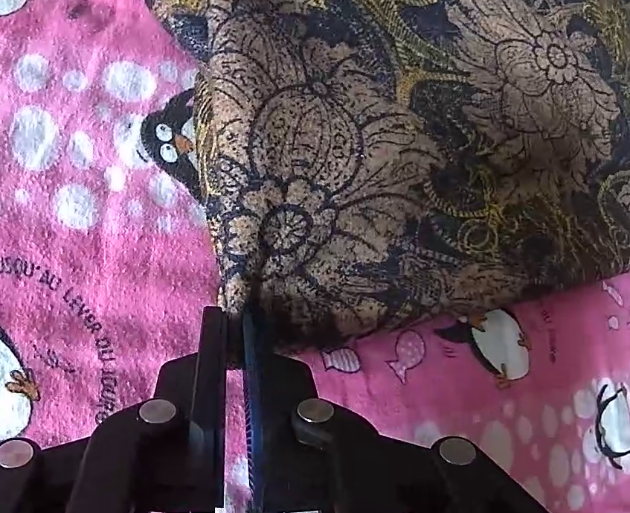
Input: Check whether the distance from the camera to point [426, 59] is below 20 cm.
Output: Yes
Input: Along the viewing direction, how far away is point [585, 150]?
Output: Around 22.1 cm
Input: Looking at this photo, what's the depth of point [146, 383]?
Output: Around 11.8 cm
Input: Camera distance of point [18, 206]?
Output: Around 11.0 cm
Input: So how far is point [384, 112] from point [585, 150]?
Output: Around 14.6 cm
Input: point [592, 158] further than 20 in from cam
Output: No
